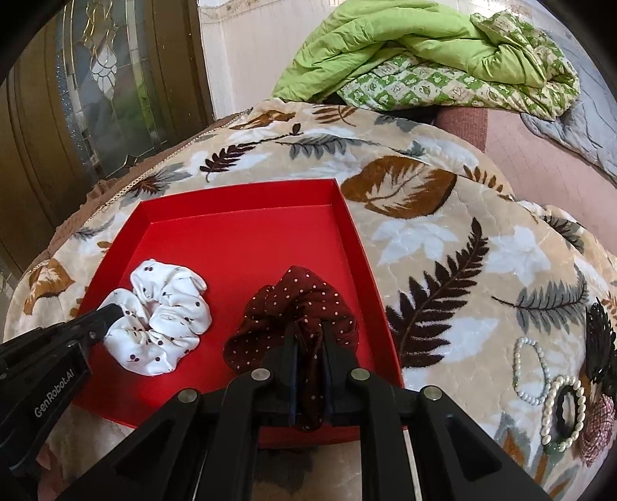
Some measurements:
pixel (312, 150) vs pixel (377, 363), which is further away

pixel (312, 150)

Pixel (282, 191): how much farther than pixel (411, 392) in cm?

~17.5 cm

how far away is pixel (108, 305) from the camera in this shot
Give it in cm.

~12.4 cm

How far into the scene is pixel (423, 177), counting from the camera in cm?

~24.9 cm

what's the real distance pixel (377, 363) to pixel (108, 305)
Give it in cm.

~18.6 cm

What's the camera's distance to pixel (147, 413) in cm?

~11.1 cm

